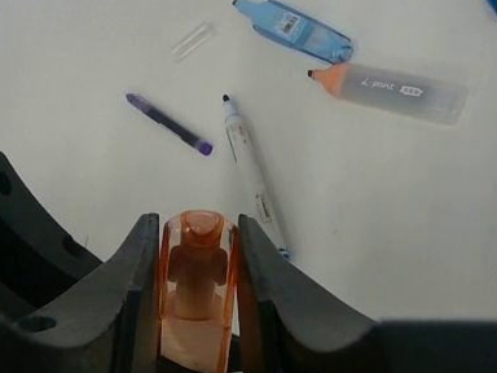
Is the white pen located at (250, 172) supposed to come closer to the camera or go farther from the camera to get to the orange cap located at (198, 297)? closer
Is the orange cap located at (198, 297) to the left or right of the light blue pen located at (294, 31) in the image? left
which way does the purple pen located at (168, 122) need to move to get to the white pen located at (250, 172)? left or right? right
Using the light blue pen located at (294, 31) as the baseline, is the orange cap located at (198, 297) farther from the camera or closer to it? closer
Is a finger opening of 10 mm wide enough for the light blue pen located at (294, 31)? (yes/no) no
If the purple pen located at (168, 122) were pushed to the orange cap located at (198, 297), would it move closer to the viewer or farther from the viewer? closer
